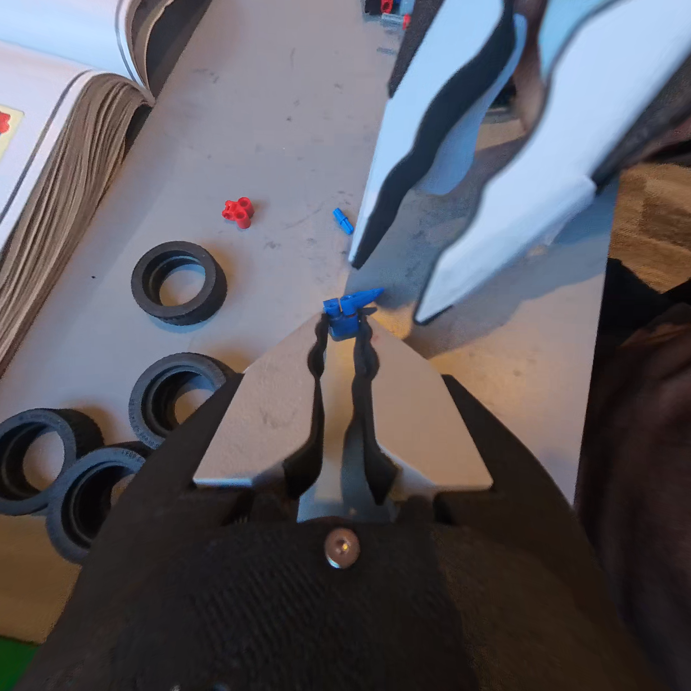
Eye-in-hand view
[request] In this picture, how far from the camera is pixel (4,502)?
[reply] 11.7 centimetres
[request] is the camera less than 10 centimetres away from pixel (137,261)
Reply YES or NO.
[reply] NO
[request] Say the depth of pixel (674,380).
[reply] 16.5 centimetres
